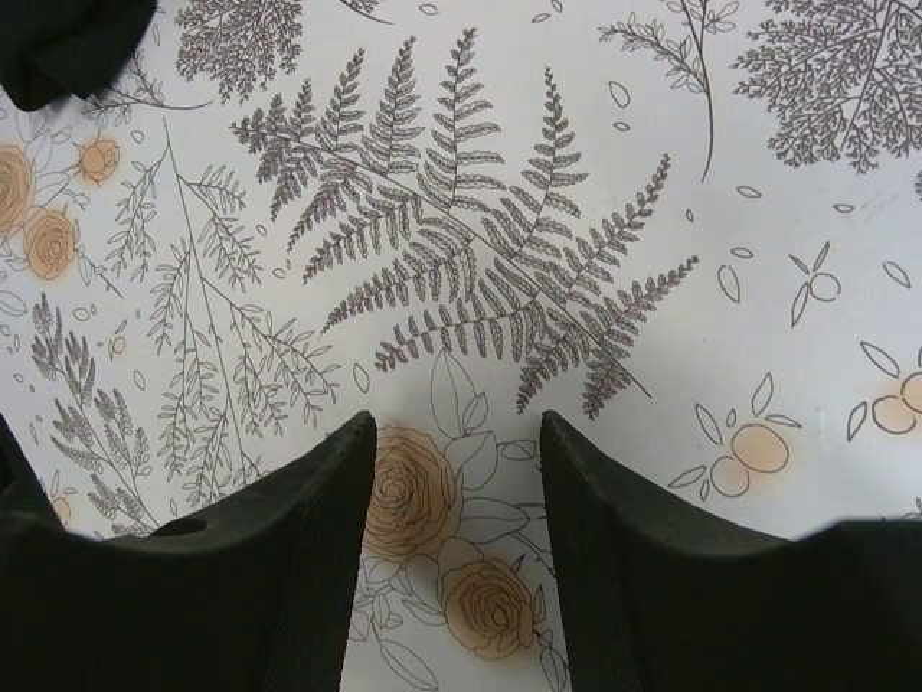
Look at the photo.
Current distance from fingertips to the black cloth seen at 62,46? Answer in centimeters. 20.1
